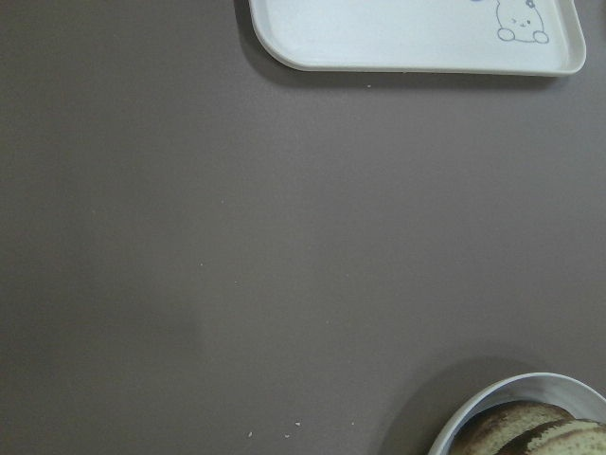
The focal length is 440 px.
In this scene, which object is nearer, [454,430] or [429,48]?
[454,430]

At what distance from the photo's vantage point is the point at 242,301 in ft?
0.843

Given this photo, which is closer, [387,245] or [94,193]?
[94,193]

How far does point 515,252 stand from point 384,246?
0.113m

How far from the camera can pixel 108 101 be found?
25.2 centimetres

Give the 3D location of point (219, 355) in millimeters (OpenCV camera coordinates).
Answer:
(-47, 70, 247)

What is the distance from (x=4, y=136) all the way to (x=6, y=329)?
10.0cm

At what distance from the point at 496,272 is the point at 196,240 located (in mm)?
217

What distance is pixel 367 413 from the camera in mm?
270

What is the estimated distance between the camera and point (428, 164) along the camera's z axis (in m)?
0.321

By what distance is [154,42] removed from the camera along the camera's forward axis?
268 millimetres

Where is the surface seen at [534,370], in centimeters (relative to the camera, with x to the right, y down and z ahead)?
(16.8, 10.2, 31.9)

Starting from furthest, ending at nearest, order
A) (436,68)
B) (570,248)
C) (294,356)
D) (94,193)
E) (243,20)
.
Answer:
(570,248)
(436,68)
(243,20)
(294,356)
(94,193)

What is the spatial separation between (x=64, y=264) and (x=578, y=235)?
373 mm

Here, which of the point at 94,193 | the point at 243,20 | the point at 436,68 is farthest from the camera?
the point at 436,68

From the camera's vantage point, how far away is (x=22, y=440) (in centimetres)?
20.9

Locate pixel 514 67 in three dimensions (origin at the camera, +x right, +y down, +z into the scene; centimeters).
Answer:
(17.2, -13.2, 35.7)

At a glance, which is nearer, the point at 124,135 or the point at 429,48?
the point at 124,135

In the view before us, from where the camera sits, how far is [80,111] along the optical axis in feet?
0.807

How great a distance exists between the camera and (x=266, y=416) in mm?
249

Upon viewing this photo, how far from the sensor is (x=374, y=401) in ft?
0.895

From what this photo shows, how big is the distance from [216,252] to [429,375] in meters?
0.160

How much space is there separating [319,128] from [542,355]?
0.763 ft
